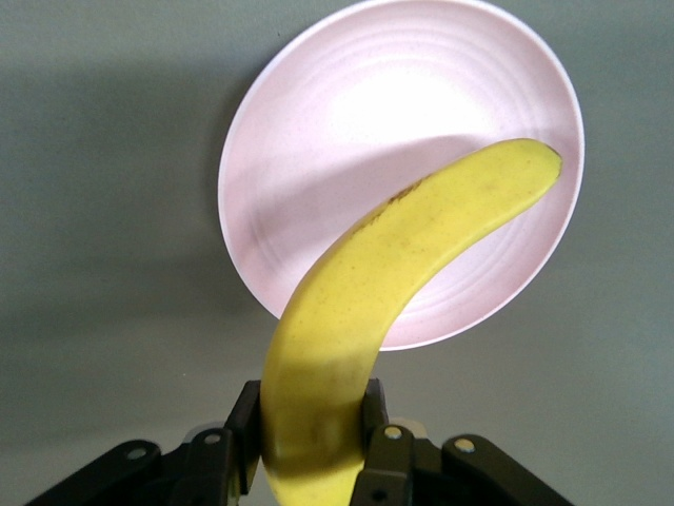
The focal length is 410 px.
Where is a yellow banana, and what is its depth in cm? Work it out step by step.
Position in the image: (421, 253)
Edge pixels: (268, 479), (481, 150)
Apparent size = sqrt((481 - 268)**2 + (479 - 150)**2) = 392 px
Physical size ~ 14.6 cm
Distance from the camera = focal length * physical size / apparent size = 410 * 14.6 / 392 = 15.3 cm
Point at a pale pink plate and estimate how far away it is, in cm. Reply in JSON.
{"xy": [348, 125], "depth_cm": 21.0}
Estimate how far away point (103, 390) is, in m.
0.281
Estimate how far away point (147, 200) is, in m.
0.222
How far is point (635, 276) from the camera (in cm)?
29.2
